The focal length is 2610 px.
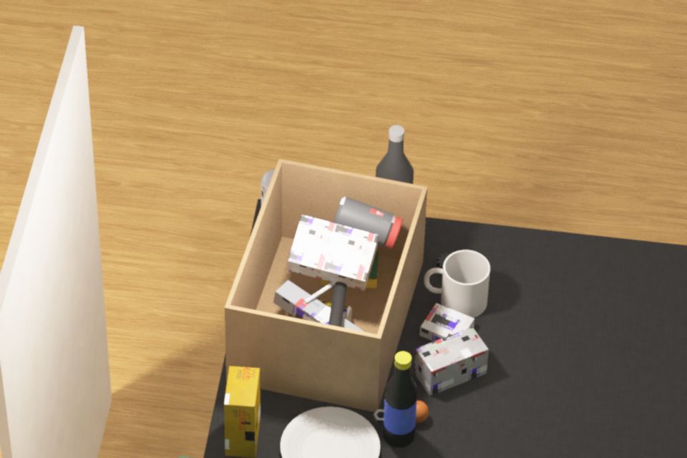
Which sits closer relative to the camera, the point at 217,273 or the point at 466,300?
the point at 466,300

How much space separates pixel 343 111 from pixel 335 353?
177.2cm

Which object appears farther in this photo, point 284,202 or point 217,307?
point 217,307

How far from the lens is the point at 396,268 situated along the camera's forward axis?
525.0 cm

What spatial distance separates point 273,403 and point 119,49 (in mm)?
1949

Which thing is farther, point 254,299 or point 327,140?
point 327,140

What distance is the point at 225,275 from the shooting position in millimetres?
6217

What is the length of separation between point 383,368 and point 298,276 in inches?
14.06

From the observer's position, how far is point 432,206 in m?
6.380

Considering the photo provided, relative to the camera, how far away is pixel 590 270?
5260mm

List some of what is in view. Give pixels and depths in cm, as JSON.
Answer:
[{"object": "jar", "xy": [368, 220], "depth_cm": 507.6}]

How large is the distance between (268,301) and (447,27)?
1809 mm

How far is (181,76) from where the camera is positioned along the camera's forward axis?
667.0 centimetres

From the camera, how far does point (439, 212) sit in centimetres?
636.8

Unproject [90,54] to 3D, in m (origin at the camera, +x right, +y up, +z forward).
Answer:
(-0.651, 0.448, 6.719)

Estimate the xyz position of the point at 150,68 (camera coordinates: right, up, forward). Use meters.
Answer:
(-0.494, 0.411, 6.689)

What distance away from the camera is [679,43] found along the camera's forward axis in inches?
267.21

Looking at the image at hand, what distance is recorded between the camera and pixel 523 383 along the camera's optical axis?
16.600 ft
